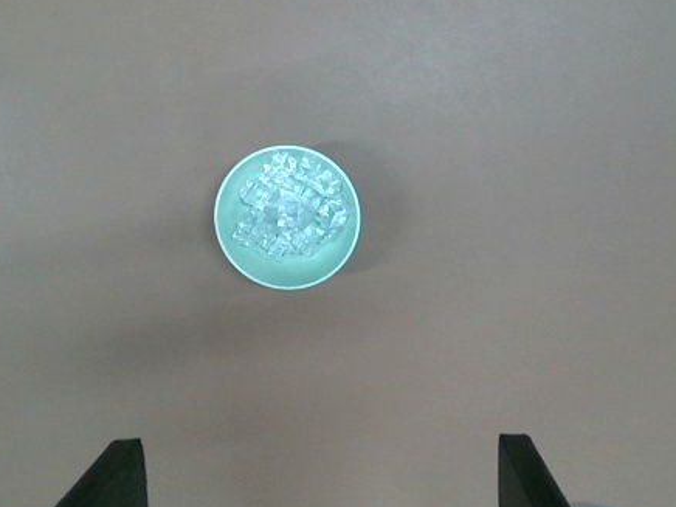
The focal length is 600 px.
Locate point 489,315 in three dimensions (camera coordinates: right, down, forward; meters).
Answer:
(0.159, 0.065, 0.629)

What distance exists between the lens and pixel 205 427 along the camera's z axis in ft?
2.179

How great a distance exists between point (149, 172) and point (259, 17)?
0.188m

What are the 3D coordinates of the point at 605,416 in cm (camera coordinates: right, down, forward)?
(29.3, 17.8, 65.1)

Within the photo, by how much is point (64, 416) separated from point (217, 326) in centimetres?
19.9

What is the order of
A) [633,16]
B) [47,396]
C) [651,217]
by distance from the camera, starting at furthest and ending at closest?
[47,396] → [651,217] → [633,16]

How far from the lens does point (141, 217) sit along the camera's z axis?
2.018 ft

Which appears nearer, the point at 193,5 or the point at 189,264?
the point at 193,5

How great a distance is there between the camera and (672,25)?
0.560m

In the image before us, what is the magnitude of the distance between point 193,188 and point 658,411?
0.553m

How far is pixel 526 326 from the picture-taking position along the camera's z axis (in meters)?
0.631

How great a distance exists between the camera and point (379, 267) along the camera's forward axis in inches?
24.42

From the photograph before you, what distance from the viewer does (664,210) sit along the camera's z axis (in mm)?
600

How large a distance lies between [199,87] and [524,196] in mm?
342

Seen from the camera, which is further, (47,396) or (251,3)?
(47,396)

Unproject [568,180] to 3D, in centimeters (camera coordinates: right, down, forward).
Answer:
(23.3, -7.4, 59.6)

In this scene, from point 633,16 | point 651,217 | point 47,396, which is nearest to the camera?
point 633,16

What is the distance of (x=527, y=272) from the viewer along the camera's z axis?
0.618m

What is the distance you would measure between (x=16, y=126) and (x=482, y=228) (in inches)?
18.79

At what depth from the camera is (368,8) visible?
0.564 metres

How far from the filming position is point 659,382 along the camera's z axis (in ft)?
2.103

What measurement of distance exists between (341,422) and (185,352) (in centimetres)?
18.4

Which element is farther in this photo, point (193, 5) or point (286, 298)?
point (286, 298)
